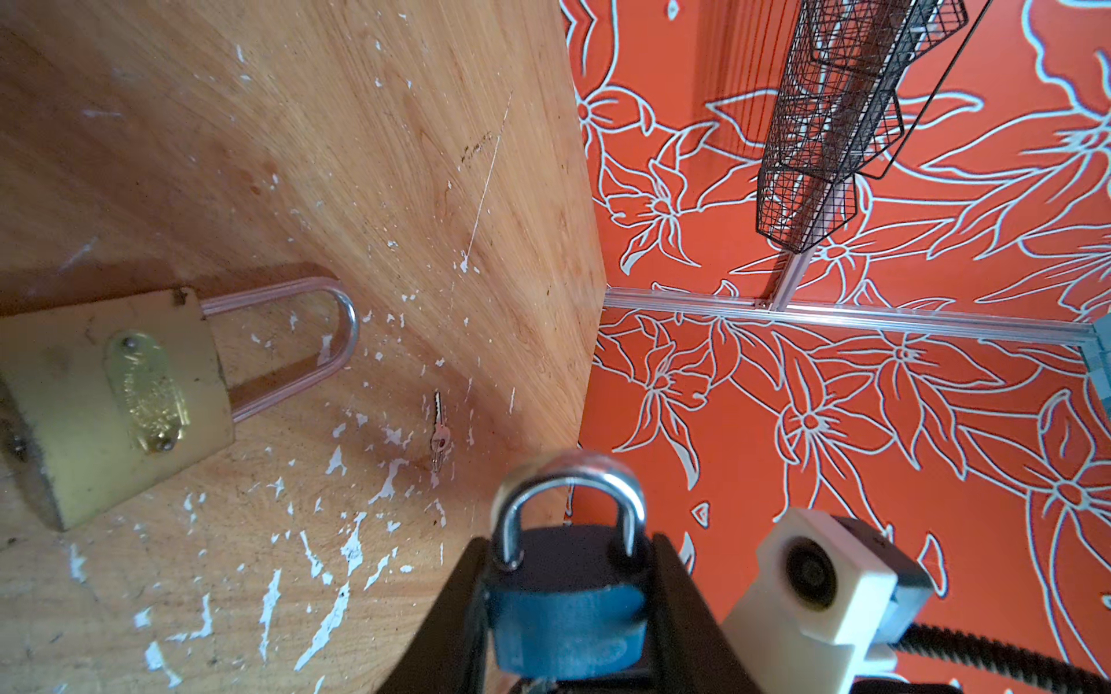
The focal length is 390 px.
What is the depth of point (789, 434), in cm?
78.6
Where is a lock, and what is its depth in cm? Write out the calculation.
Position in the image: (569, 576)
Edges: (490, 560), (649, 571)
Size in pixels = sqrt((649 - 490)^2 + (571 - 560)^2) = 159 px
Real size: about 3.4 cm
Depth = focal length * real size / size in pixels = 390 * 3.4 / 159 = 8.3 cm
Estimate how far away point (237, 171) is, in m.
0.152
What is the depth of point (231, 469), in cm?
15.9
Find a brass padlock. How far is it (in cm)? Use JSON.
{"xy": [117, 408], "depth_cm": 11.3}
